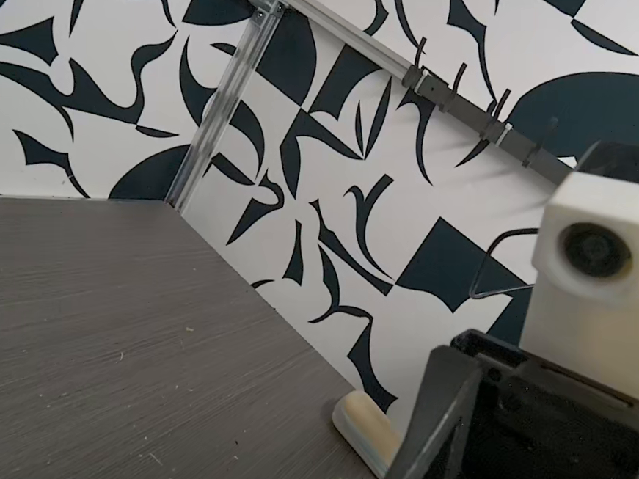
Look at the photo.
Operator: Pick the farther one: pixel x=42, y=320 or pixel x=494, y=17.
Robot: Pixel x=494, y=17
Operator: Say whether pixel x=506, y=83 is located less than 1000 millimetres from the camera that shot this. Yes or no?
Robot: Yes
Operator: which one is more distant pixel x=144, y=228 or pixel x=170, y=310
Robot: Pixel x=144, y=228
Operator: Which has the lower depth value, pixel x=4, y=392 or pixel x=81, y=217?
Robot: Pixel x=4, y=392
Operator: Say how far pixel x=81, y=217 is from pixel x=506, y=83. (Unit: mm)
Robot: 691 millimetres
